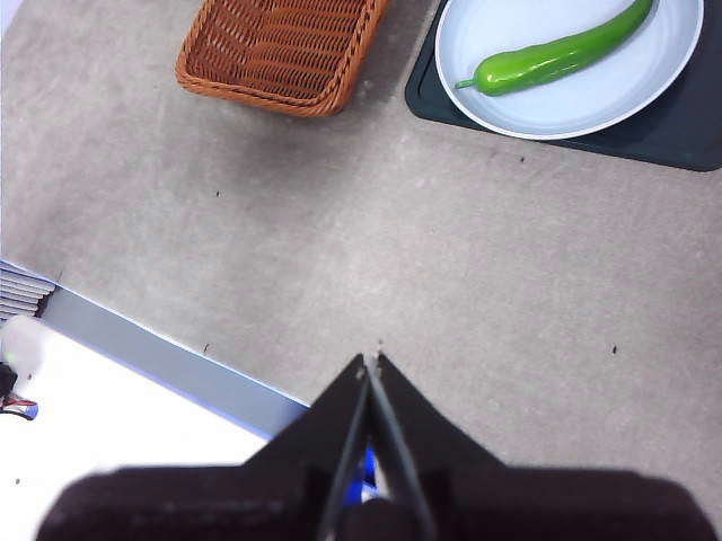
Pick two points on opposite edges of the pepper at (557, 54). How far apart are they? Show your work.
Real span ≈ 3.0 cm
Endpoints: (552, 40), (566, 76)
Span in pixels = sqrt((566 - 552)^2 + (76 - 40)^2) = 39 px
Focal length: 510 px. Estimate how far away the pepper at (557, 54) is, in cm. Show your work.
Distance from the camera = focal length * real span / span in pixels = 510 * 3.0 / 39 = 39.2 cm
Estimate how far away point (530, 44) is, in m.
0.436
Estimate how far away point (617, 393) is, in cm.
35.3
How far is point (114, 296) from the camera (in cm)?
53.5
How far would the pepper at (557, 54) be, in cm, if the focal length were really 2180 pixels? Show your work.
Distance from the camera = focal length * real span / span in pixels = 2180 * 3.0 / 39 = 167.7 cm
